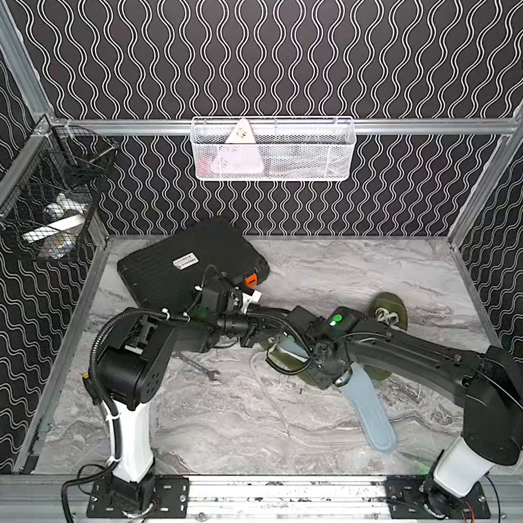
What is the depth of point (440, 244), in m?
1.215
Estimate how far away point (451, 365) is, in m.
0.485
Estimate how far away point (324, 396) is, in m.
0.898
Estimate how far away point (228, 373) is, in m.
0.935
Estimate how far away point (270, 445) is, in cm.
83.1
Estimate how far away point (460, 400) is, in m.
0.471
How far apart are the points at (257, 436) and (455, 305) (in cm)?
67.3
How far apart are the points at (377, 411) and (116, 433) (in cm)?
57.8
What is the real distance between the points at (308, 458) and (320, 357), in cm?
32.7
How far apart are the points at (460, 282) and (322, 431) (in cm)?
63.7
